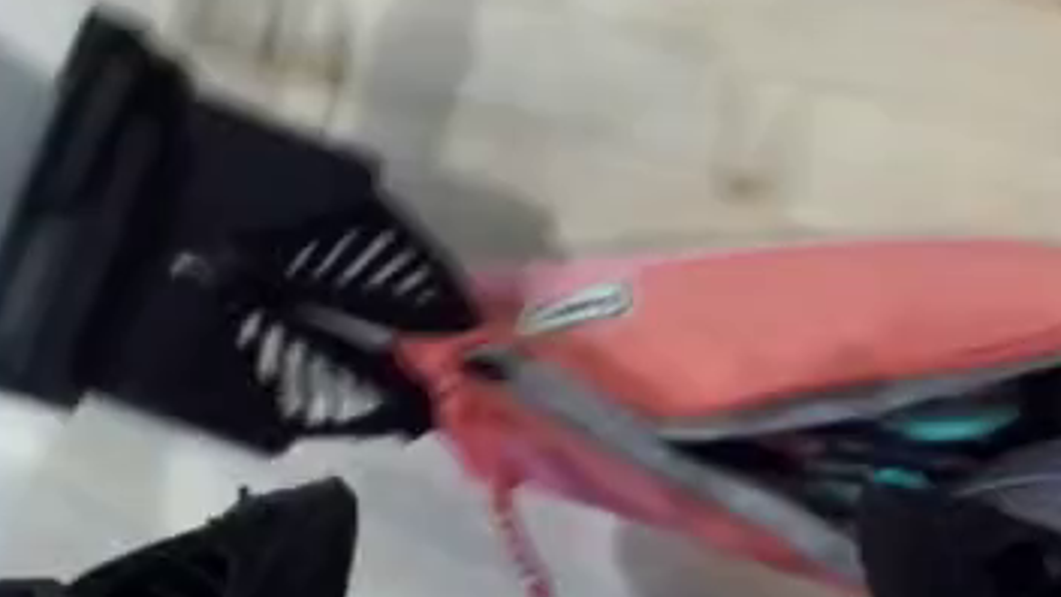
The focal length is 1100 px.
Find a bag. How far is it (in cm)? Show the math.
Position in the image: (700, 390)
Endpoints: (790, 249), (808, 574)
Apparent size = √((808 - 790)² + (574 - 249)²) = 325 px
Physical size ≈ 9.6 cm
Distance = focal length · physical size / apparent size = 1100 · 9.6 / 325 = 32.5 cm
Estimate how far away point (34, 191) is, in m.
0.26
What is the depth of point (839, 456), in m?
0.34
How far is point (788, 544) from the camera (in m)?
0.31
